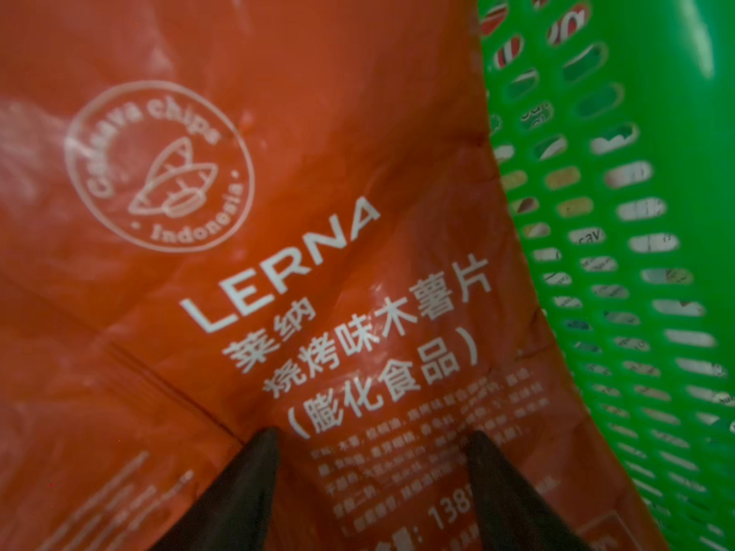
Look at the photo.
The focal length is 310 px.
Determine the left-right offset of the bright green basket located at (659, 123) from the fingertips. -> right: 5.7 cm
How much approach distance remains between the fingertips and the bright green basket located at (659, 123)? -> 0.5 cm
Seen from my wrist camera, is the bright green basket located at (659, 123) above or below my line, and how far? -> up: 8.5 cm
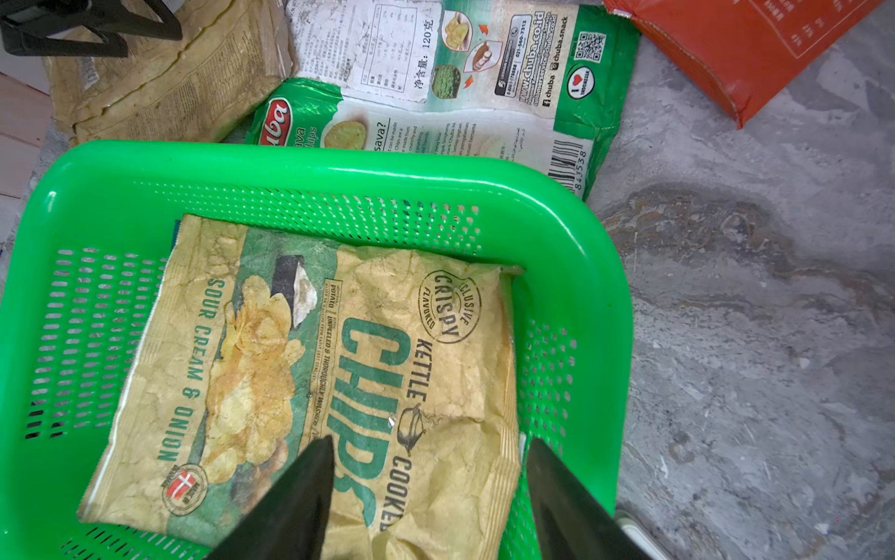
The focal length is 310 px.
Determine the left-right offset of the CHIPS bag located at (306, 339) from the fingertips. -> left: 8.8 cm
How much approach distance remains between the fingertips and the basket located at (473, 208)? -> 8.9 cm
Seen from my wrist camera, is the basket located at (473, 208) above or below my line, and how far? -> up: 4.7 cm
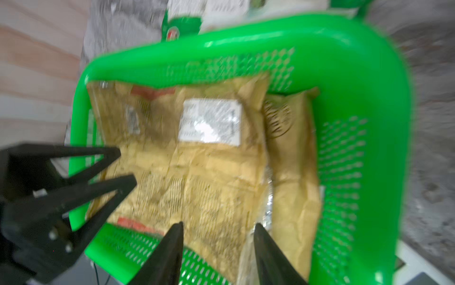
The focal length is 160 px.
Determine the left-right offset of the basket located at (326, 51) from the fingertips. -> right: 7.9 cm
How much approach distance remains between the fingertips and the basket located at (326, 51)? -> 7.1 cm
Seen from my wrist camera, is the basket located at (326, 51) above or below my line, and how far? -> up: 9.0 cm
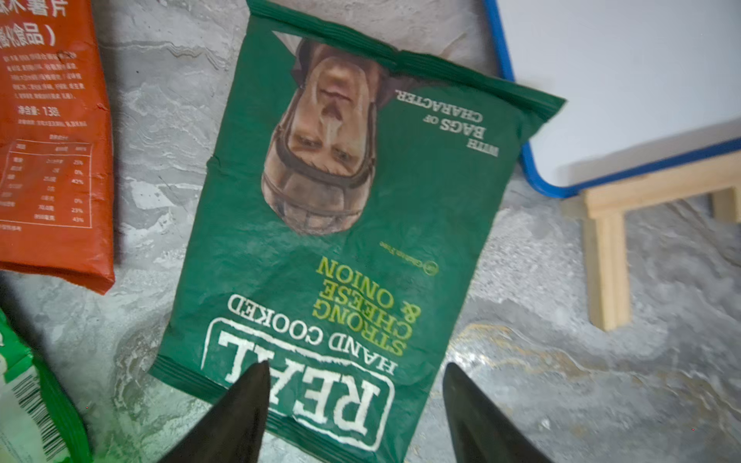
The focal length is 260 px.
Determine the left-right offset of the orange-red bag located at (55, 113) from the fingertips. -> left: 21.6 cm
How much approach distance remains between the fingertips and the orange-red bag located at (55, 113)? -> 13.4 cm
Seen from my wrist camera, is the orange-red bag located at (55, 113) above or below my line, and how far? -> up: 7.4 cm
